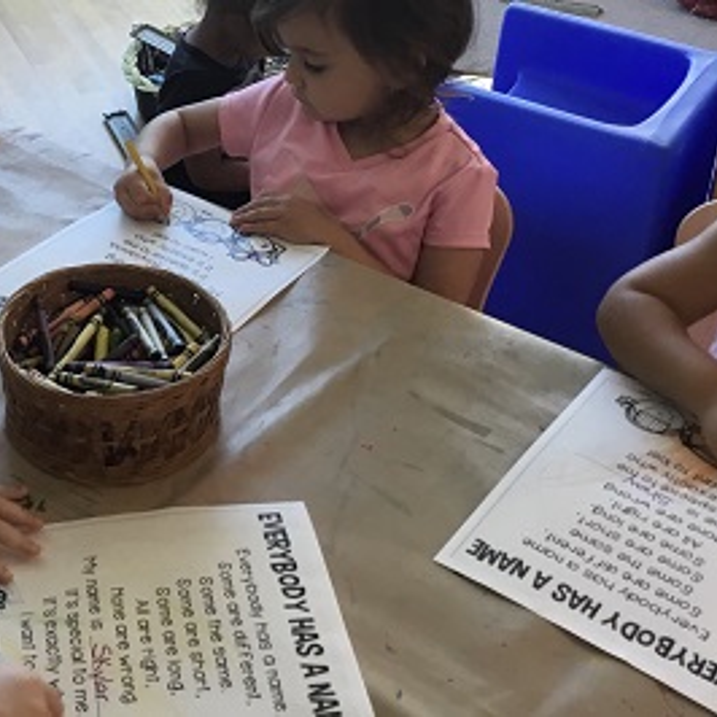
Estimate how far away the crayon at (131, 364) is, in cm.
85.4
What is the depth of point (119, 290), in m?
0.94
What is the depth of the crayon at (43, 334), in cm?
87.7
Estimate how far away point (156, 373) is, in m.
0.84
